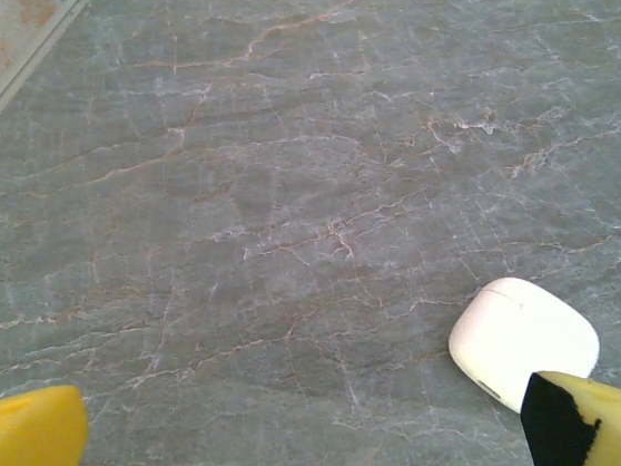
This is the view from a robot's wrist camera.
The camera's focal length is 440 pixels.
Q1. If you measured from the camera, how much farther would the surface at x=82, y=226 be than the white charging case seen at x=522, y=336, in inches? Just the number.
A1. 2.4

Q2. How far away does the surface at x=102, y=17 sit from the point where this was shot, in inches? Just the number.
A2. 13.0

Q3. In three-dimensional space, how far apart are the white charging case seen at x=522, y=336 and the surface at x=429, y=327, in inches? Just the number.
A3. 1.4

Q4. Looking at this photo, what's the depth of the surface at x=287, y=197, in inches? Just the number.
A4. 8.8

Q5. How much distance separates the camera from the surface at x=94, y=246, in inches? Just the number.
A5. 8.3

